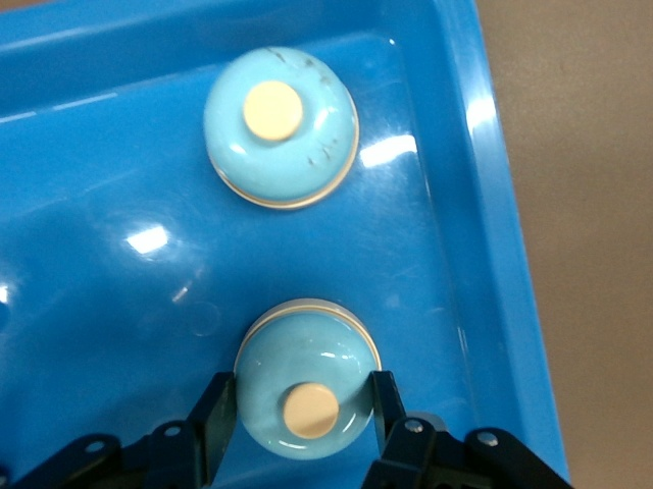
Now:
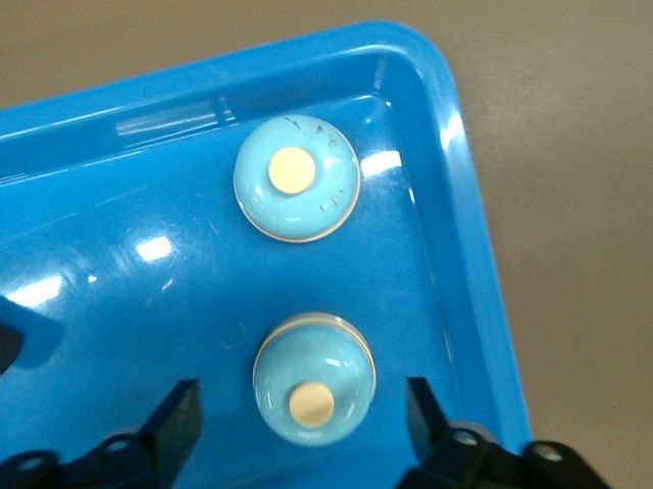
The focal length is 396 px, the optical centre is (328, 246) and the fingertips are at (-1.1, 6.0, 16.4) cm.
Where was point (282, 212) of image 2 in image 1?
[261, 166]
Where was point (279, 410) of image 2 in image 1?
[268, 417]
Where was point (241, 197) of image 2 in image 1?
[210, 147]
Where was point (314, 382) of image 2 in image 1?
[315, 384]
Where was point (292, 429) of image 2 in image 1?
[284, 440]
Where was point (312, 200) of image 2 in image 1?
[299, 151]
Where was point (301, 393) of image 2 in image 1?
[298, 397]
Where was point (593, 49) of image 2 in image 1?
out of view
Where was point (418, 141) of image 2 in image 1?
[434, 100]
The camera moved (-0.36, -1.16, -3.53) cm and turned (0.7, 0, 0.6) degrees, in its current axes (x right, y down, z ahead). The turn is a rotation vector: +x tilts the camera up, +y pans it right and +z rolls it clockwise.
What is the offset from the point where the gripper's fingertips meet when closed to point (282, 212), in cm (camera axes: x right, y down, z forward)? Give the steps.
Match in image 1: (261, 166)
Lens distortion: small
Corrected for the turn = (261, 166) rotated by (-0.7, 0, -0.6) degrees = (260, 172)
Shift in y = 172 − 212 = -40 px
Pixels from centre = 172 − 246 = -74 px
Depth = (focal length × move down − pixels from centre × move ahead) ÷ shift = (396 × (-1.16) − (-74) × (-3.53)) ÷ (-40) = (-459.36 − 261.22) ÷ (-40) = -720.58 ÷ (-40) = 18.0 cm
Right of the camera = (x − centre x) × depth ÷ focal length = (282 − 328) × 18.0 ÷ 396 = -2.1 cm
Down from the camera = (y − centre y) × depth ÷ focal length = (212 − 246) × 18.0 ÷ 396 = -1.5 cm
From the fingertips = (right, down, depth) − fingertips = (-2.1, -1.5, 18.0) − (-1.1, 6.0, 16.4) = (-1.0, -7.5, 1.6) cm
Is that point where the fingertips would close? no
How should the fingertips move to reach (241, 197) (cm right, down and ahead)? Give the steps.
Match in image 1: (210, 147)
Lens distortion: small
Corrected for the turn = (210, 147) rotated by (-0.7, 0, -0.6) degrees = (209, 153)
Shift in y = 153 − 197 = -44 px
Pixels from centre = 153 − 246 = -93 px
Depth = (focal length × move down − pixels from centre × move ahead) ÷ shift = (396 × (-1.16) − (-93) × (-3.53)) ÷ (-44) = (-459.36 − 328.29) ÷ (-44) = -787.65 ÷ (-44) = 17.9 cm
Right of the camera = (x − centre x) × depth ÷ focal length = (241 − 328) × 17.9 ÷ 396 = -3.9 cm
Down from the camera = (y − centre y) × depth ÷ focal length = (197 − 246) × 17.9 ÷ 396 = -2.2 cm
From the fingertips = (right, down, depth) − fingertips = (-3.9, -2.2, 17.9) − (-1.1, 6.0, 16.4) = (-2.8, -8.2, 1.5) cm
Is that point where the fingertips would close? no
